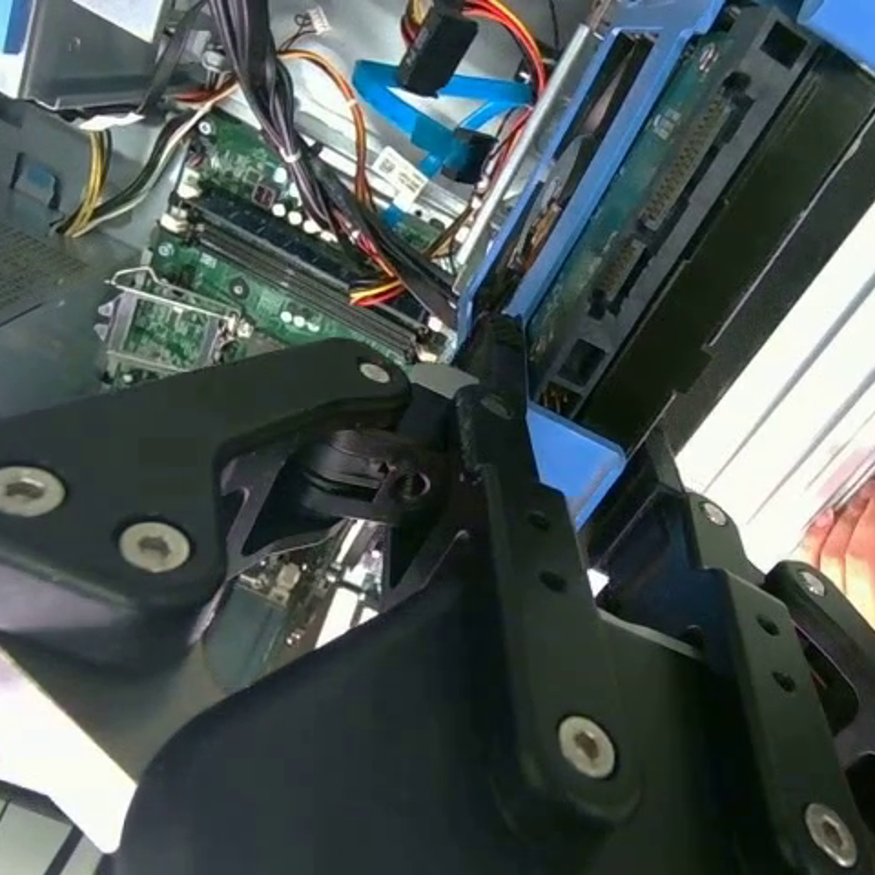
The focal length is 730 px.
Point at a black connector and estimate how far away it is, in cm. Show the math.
Position in the image: (447, 35)
Opposite edges: (415, 40), (458, 65)
Size in the image = sqrt((458 - 415)^2 + (65 - 40)^2) = 50 px
Physical size: about 1.4 cm
Depth = focal length * physical size / size in the image = 730 * 1.4 / 50 = 20.4 cm
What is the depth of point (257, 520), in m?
0.099
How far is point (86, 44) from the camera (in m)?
0.249
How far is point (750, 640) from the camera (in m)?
0.087
